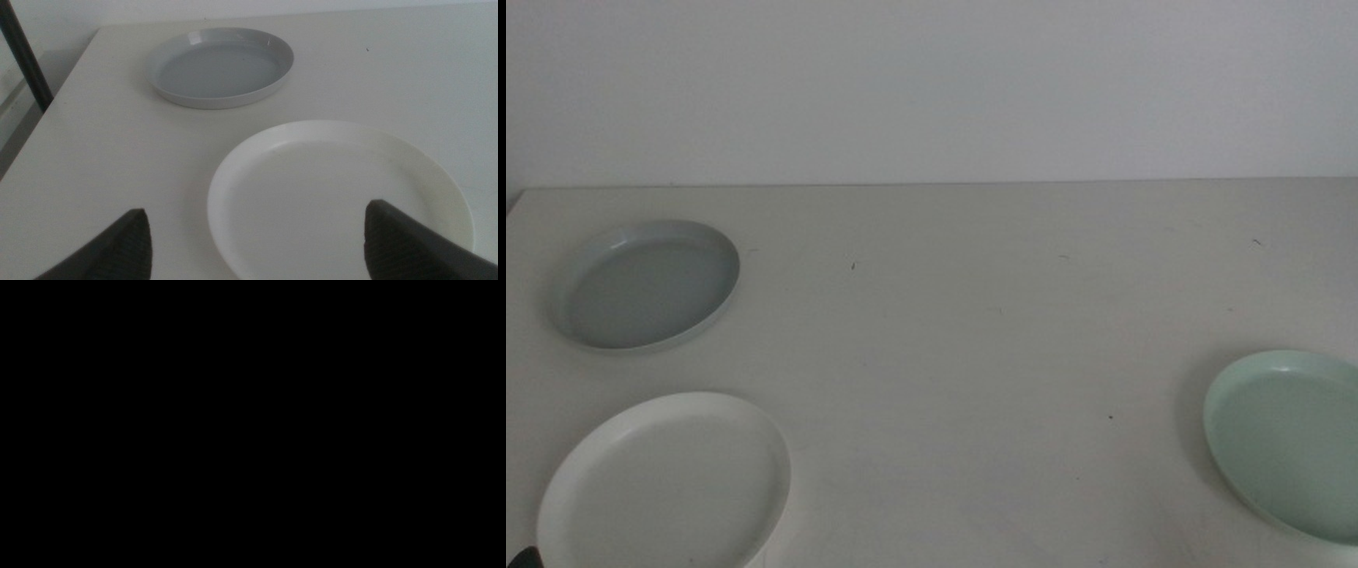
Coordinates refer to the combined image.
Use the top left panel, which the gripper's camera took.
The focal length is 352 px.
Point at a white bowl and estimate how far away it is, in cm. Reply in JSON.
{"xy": [334, 198], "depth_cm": 29.5}
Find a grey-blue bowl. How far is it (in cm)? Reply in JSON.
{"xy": [222, 65], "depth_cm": 48.7}
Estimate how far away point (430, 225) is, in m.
0.27
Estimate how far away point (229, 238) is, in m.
0.27
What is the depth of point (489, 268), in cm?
7.4
